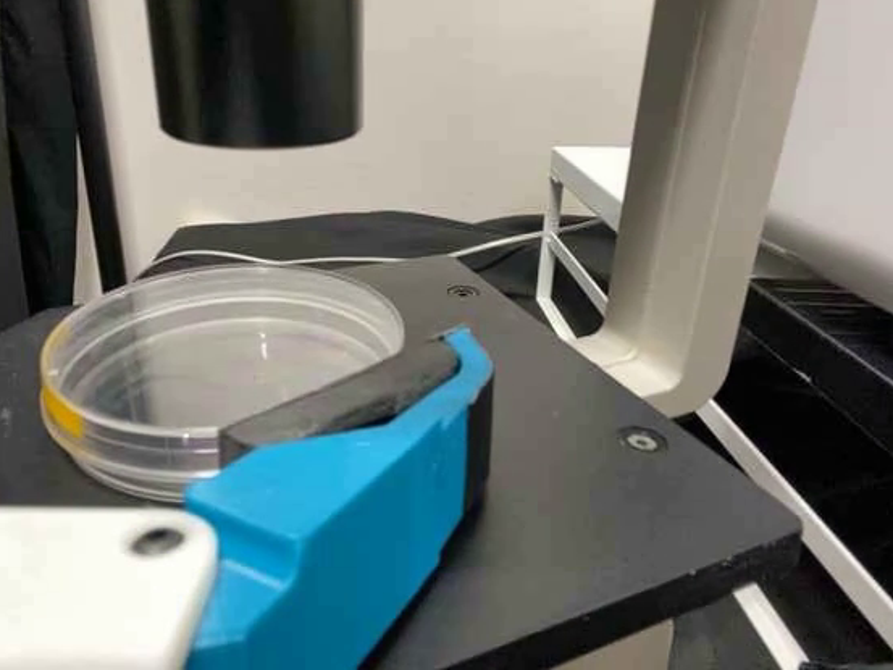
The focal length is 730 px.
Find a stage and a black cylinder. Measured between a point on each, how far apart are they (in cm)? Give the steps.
Stage: pixel (604, 491), depth: about 16.8 cm
Black cylinder: pixel (251, 16), depth: about 13.8 cm
Offset in the image plane: about 12.4 cm
Depth offset = 16.8 - 13.8 = 3.0 cm
Straight-line distance = sqrt(offset in the image plane^2 + depth offset^2) = sqrt(12.4^2 + 3.0^2) = 12.8 cm
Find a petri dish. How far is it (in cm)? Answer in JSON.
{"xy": [225, 355], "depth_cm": 20.1}
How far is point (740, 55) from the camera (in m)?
0.192
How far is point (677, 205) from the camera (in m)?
0.217
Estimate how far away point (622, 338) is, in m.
0.242
